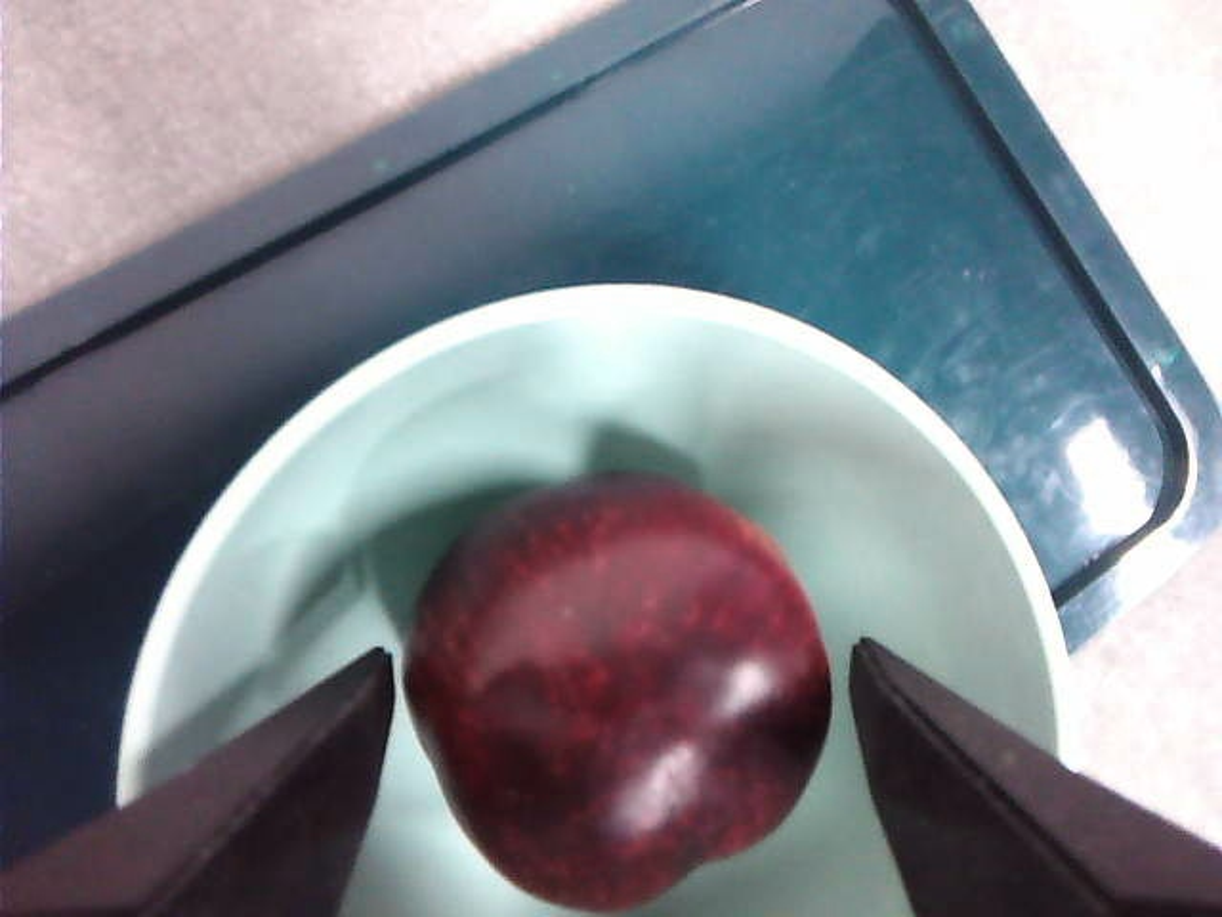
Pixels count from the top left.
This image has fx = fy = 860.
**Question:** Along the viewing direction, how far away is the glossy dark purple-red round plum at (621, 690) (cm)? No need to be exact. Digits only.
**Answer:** 10

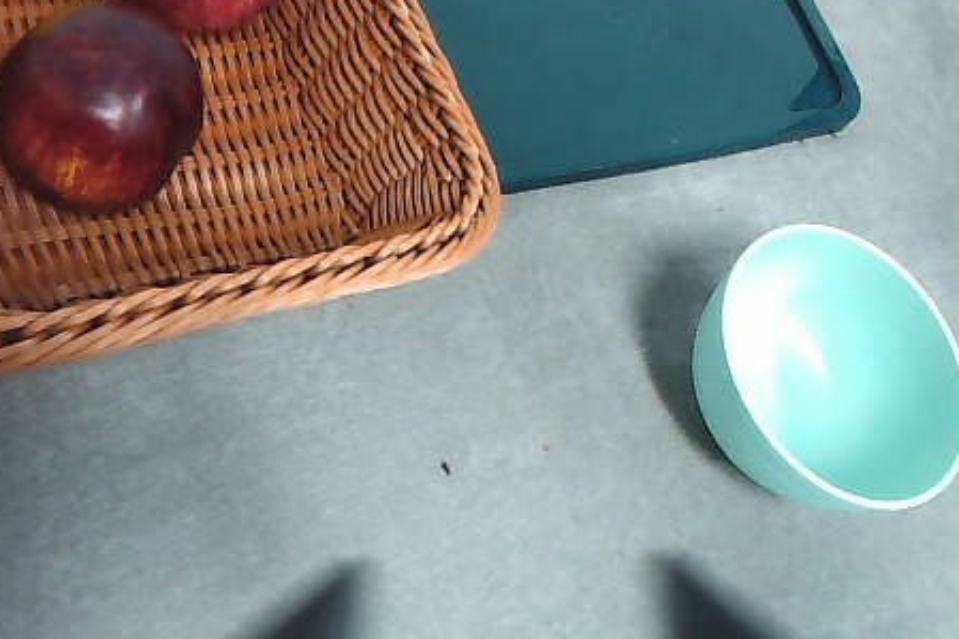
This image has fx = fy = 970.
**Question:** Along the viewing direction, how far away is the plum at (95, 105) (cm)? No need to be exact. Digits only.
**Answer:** 29

